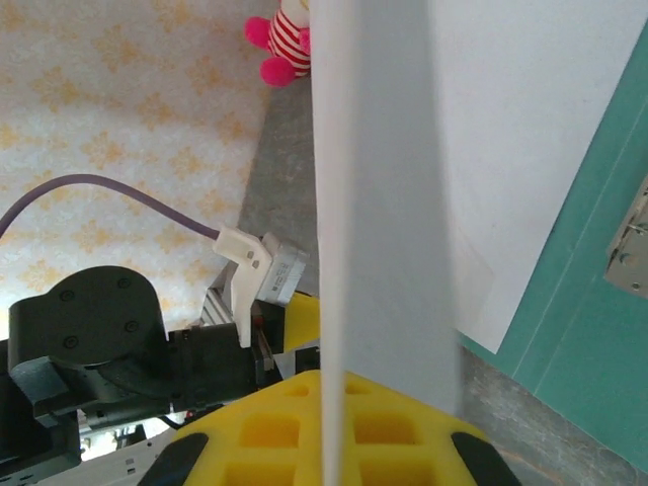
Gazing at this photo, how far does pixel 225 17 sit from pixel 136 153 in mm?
243

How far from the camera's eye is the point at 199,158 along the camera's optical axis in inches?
26.11

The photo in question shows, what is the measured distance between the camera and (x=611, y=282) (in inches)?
10.82

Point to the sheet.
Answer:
(380, 204)

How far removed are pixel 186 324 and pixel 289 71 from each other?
554 millimetres

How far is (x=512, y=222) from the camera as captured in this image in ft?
1.081

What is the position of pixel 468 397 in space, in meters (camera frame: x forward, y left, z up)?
(0.359, -0.128, -0.144)

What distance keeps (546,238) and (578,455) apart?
0.162 m

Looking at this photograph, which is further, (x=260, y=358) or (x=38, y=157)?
(x=38, y=157)

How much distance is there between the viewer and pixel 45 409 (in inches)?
8.19

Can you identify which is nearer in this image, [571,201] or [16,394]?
[16,394]

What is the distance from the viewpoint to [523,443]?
1.050 ft

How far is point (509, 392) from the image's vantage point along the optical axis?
0.330 m

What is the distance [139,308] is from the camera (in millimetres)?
205

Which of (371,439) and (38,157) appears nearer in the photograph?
(371,439)

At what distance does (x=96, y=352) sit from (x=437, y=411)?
0.178 meters

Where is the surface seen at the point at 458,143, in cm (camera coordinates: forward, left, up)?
(37.0, -12.2, 9.0)

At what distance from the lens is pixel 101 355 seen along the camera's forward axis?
18.8cm
